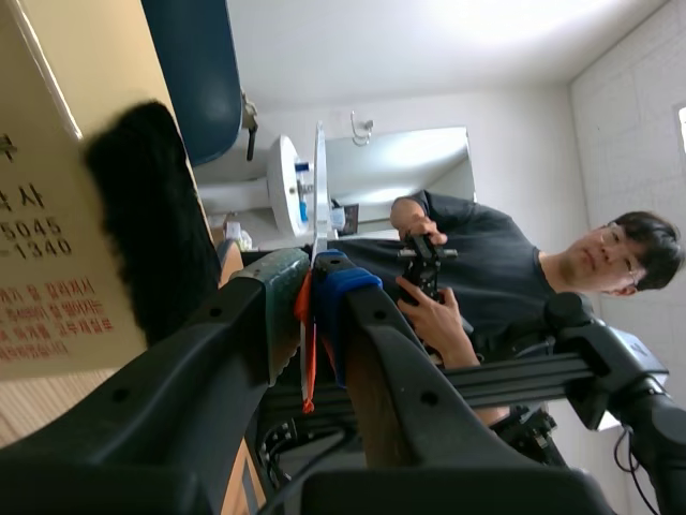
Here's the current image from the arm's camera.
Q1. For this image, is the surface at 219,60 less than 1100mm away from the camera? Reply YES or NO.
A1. YES

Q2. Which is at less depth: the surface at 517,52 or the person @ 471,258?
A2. the person @ 471,258

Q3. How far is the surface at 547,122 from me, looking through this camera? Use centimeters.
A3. 250.0cm

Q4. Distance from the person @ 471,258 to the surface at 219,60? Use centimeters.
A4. 69.1cm

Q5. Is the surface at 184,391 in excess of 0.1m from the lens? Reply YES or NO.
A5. NO

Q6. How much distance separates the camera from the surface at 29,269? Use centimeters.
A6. 14.2cm

